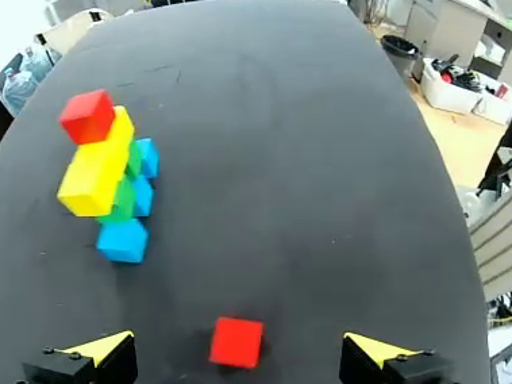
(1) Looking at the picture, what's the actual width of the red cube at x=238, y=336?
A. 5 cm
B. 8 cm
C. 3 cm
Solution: C
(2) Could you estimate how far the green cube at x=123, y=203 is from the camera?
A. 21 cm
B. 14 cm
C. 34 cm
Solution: A
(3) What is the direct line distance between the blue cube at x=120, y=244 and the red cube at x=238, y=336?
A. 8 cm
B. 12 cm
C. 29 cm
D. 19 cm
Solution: B
